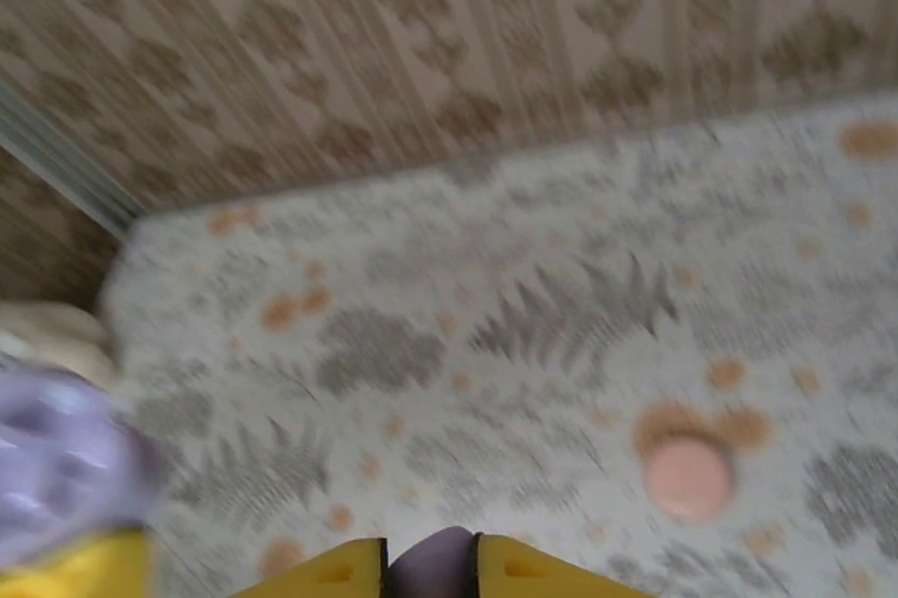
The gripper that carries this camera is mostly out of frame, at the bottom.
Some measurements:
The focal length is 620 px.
From the fingertips, the distance to the floral cloth near 406,355 comes to 41.7 cm.
